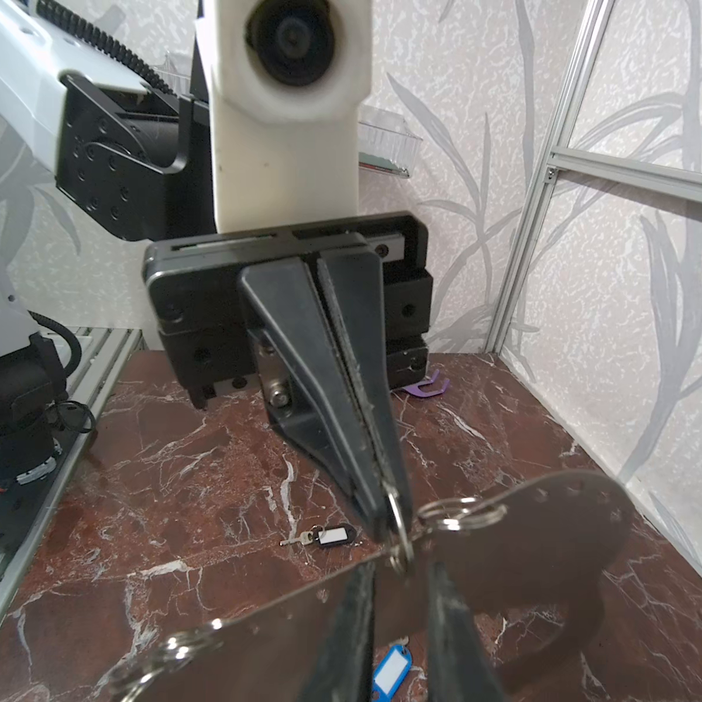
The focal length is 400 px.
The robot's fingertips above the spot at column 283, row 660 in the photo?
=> yes
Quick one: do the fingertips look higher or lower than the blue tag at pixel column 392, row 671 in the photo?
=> higher
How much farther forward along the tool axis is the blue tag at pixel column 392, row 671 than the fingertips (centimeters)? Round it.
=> 12 cm
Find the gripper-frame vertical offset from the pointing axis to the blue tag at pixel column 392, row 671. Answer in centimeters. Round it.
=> down by 29 cm
